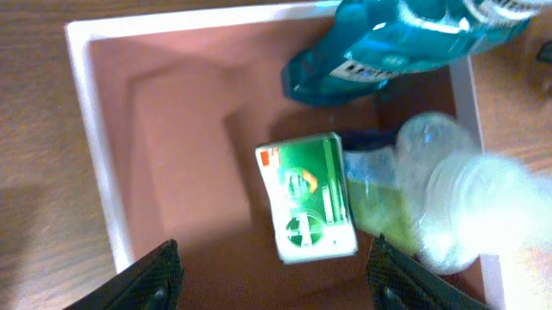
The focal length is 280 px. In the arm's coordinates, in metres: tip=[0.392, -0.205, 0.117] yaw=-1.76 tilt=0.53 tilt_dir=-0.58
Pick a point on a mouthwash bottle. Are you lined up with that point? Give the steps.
Mouthwash bottle: pixel (392, 38)
Going straight down, the gripper lands at: (240, 204)
Offset right in the picture: about 0.051 m
Offset up in the picture: about 0.083 m
Picture right, in the arm's axes = (cos(yaw), sin(yaw)) = (cos(-1.76), sin(-1.76)) = (-0.188, -0.982)
Picture up, in the arm's axes = (-sin(yaw), cos(yaw)) = (0.982, -0.188)
Move = offset right * picture right + offset up * picture up = 0.051 * (-0.188, -0.982) + 0.083 * (0.982, -0.188) = (0.072, -0.066) m
Target = tip + move = (0.392, -0.205) + (0.072, -0.066) = (0.464, -0.271) m
Length of the move = sqrt(0.072^2 + (-0.066)^2) = 0.098 m
Lined up (within 0.02 m)? 0.098 >= 0.02, so no
